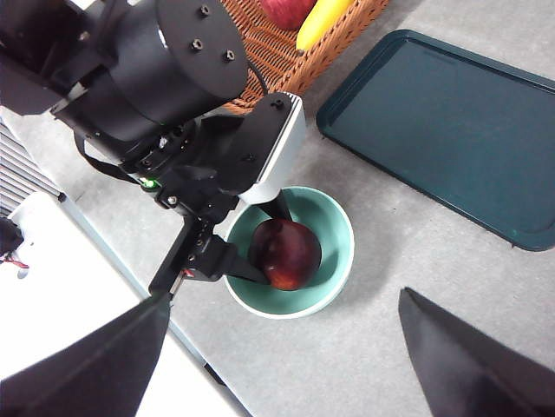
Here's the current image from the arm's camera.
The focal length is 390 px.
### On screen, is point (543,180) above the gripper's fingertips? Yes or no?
Yes.

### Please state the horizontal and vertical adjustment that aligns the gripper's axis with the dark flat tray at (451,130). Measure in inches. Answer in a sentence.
Go 6.6 in to the right and 0.0 in up.

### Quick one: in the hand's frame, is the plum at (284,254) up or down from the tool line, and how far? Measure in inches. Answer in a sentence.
The TCP, moving up or down in the end effector's frame to center on the plum at (284,254), needs to go 3.2 in down.

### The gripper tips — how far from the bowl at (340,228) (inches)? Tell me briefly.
About 9.2 in.

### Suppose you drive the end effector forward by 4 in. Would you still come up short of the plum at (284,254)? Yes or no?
yes

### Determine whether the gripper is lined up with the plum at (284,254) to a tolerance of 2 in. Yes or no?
no

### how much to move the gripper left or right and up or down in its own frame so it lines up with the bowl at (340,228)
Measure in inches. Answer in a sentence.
In the gripper's own frame, pointing the fingers straight at the bowl at (340,228) calls for a shift of 2.0 in to the right and 2.9 in down.

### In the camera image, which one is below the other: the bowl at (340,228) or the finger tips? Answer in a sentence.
In the camera image, the finger tips are below the bowl at (340,228).

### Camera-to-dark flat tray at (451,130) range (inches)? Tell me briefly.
15.5 in or so.

